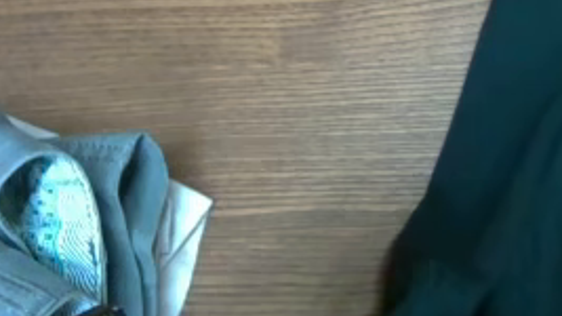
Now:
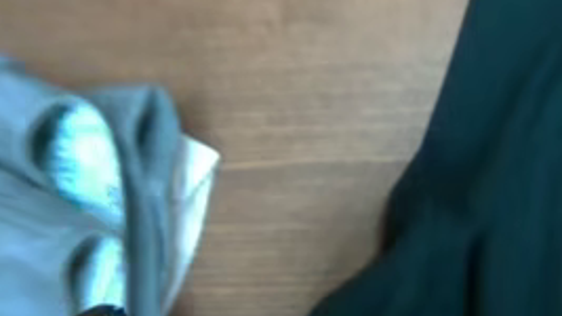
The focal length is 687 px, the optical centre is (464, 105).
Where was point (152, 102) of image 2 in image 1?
[139, 151]
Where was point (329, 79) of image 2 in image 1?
[329, 121]
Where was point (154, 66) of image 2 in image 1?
[147, 106]
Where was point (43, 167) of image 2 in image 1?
[19, 223]
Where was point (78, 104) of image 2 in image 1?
[58, 157]
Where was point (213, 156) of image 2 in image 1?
[205, 203]
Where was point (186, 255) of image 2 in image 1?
[173, 309]
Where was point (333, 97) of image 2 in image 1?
[333, 141]
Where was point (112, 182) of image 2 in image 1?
[92, 238]
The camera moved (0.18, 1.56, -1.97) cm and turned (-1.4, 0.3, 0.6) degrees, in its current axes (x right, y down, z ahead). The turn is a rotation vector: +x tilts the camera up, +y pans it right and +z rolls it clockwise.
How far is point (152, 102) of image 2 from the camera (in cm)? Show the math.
Match in image 1: (139, 151)
Lens distortion: small
With the camera's turn undone = (139, 151) rotated by (1.4, -0.3, -0.6) degrees = (135, 138)
Disparity in y = 138 - 102 = 36 px
Pixels from centre = 138 - 105 = 33 px
Depth = (focal length × move down - pixels from centre × move ahead) / disparity = (687 × 1.56 - 33 × (-1.97)) / 36 = (1071.72 - (-65.01)) / 36 = 1136.73 / 36 = 31.6 cm
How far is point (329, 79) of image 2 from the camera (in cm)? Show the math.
Match in image 1: (329, 121)
Lens distortion: small
With the camera's turn undone = (329, 121) rotated by (1.4, -0.3, -0.6) degrees = (325, 106)
Disparity in y = 106 - 79 = 27 px
Pixels from centre = 106 - 105 = 1 px
Depth = (focal length × move down - pixels from centre × move ahead) / disparity = (687 × 1.56 - 1 × (-1.97)) / 27 = (1071.72 - (-1.97)) / 27 = 1073.69 / 27 = 39.8 cm
